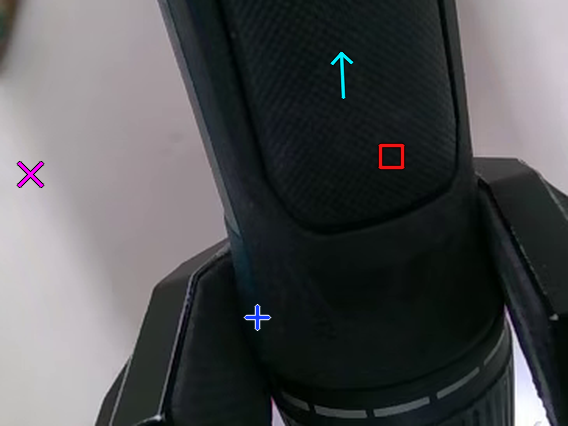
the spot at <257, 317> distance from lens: 8.1 centimetres
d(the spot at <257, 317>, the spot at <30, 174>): 8.7 centimetres
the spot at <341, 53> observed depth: 6.4 centimetres
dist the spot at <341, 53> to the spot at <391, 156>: 1.3 centimetres
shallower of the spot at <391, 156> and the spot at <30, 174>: the spot at <391, 156>
